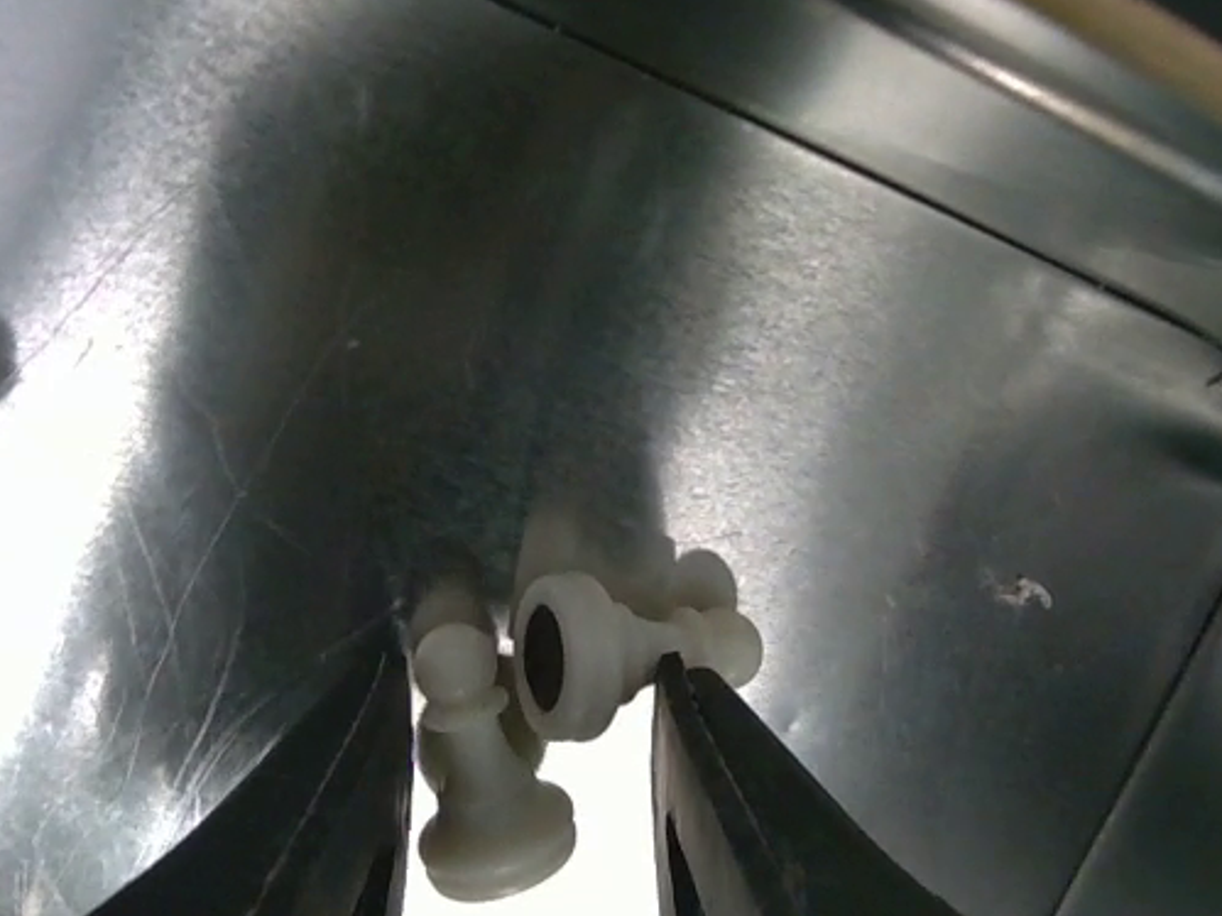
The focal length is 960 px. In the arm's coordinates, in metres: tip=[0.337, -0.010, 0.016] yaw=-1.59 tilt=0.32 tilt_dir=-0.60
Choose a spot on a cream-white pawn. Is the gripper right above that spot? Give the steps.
Cream-white pawn: at (500, 833)
Going straight down, the gripper lands at: (534, 717)
Gap right in the image ≈ -0.004 m
Gap up in the image ≈ -0.010 m
Image right, in the arm's axes = (cos(yaw), sin(yaw)) = (cos(-1.59), sin(-1.59)) = (-0.019, -1.000)
Image up, in the arm's axes = (-sin(yaw), cos(yaw)) = (1.000, -0.019)
Move = gap right × image right + gap up × image up = -0.004 × (-0.019, -1.000) + (-0.010) × (1.000, -0.019) = (-0.010, 0.004) m
Target = tip + move = (0.337, -0.010) + (-0.010, 0.004) = (0.327, -0.006) m
Distance to move = √((-0.010)² + 0.004²) = 0.011 m
Lined up (within 0.02 m)? 0.011 < 0.02, so yes
